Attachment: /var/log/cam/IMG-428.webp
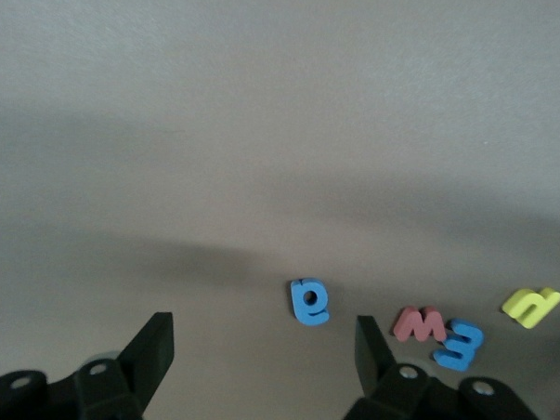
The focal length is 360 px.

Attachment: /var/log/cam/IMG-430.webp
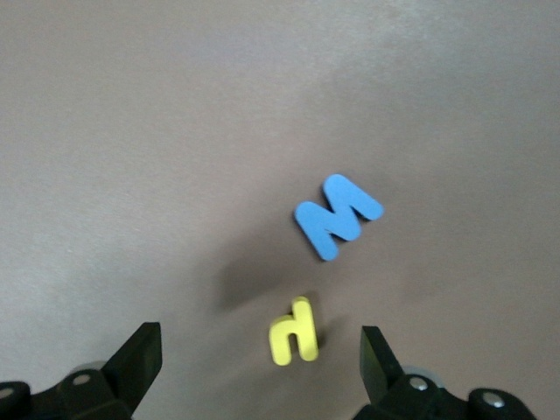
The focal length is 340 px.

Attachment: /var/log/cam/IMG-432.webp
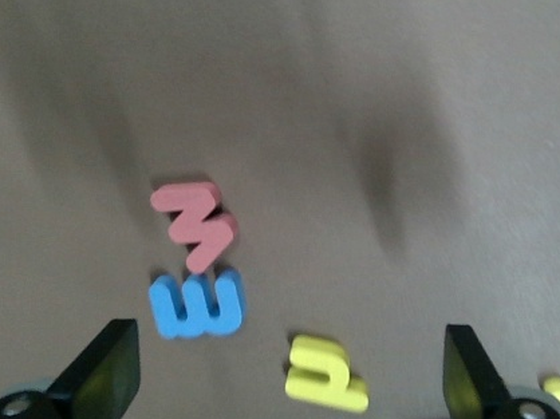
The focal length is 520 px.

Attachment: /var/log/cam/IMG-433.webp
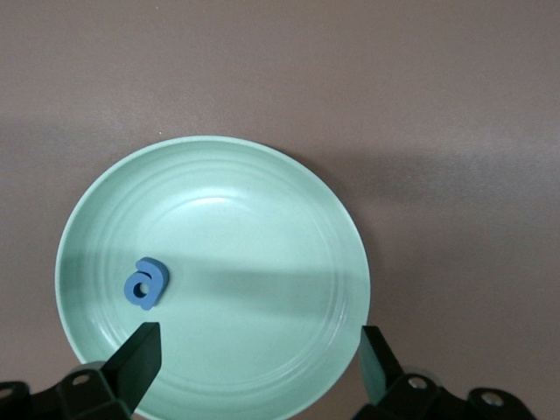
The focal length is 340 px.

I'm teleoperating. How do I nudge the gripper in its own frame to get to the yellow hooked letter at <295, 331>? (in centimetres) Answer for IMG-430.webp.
1.7 cm right; 0.1 cm up; 0.9 cm forward
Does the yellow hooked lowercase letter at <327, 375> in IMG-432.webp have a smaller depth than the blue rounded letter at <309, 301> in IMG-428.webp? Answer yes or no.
Yes
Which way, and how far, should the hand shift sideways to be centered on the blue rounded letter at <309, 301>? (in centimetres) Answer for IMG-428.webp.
2.6 cm right
